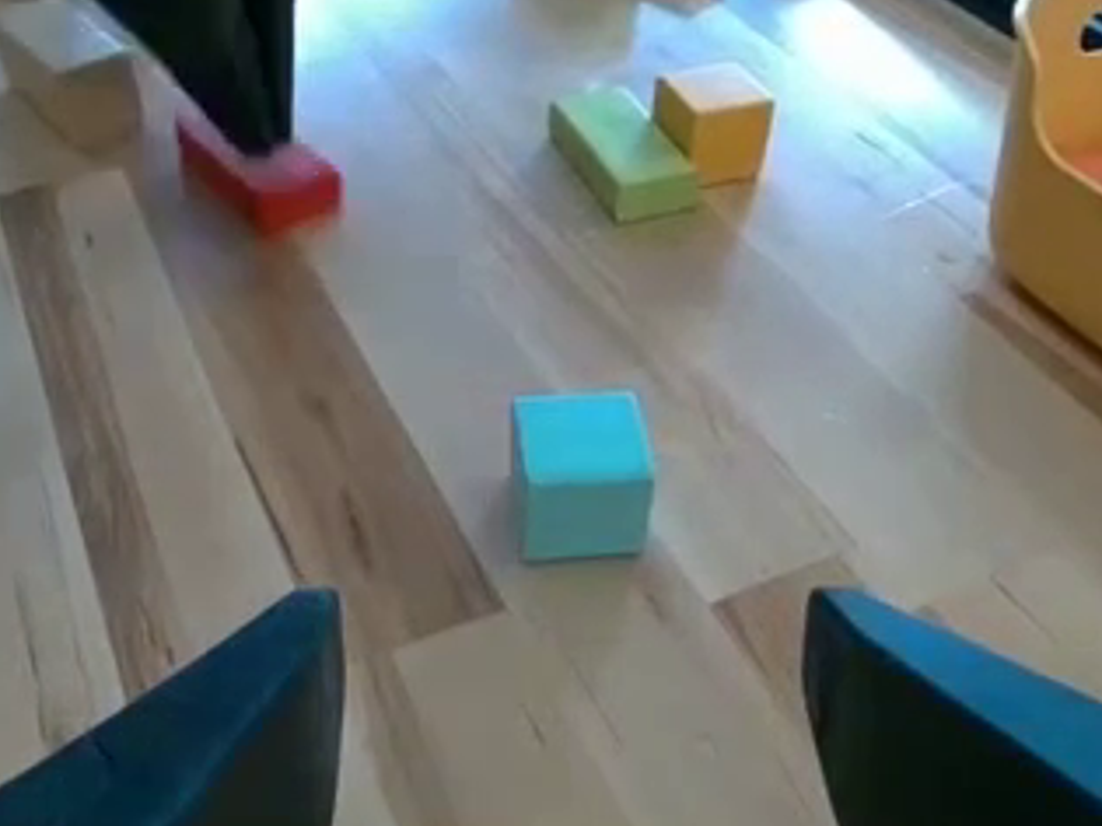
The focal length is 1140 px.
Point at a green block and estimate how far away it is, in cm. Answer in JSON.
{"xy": [641, 176], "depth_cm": 37.2}
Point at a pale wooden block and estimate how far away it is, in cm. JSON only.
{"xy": [64, 64], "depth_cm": 39.4}
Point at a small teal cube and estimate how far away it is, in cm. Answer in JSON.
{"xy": [578, 432], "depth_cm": 26.7}
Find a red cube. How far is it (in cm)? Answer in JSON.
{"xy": [285, 187], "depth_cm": 36.6}
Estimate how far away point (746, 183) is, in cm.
39.5
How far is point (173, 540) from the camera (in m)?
0.281
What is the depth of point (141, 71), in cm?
44.5
